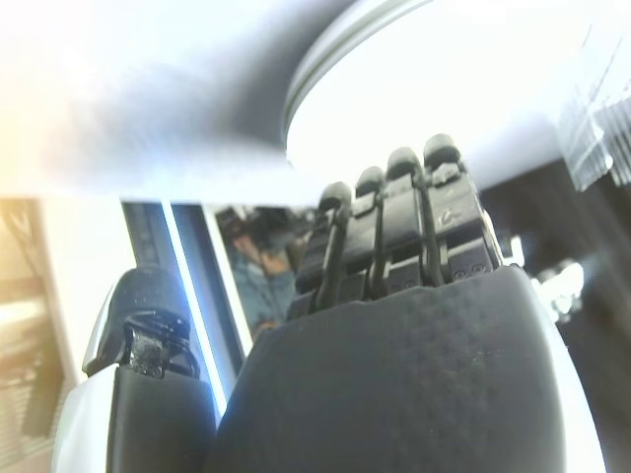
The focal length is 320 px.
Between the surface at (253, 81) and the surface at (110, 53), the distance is 7.5 centimeters.
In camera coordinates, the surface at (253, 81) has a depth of 19.6 centimeters.
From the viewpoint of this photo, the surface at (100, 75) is 15.1 centimeters away.
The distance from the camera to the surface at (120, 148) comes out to 20.9 centimeters.
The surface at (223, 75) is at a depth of 18.2 centimeters.
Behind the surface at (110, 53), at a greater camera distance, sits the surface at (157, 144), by 7.8 centimeters.
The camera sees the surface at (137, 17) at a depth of 13.1 centimeters.
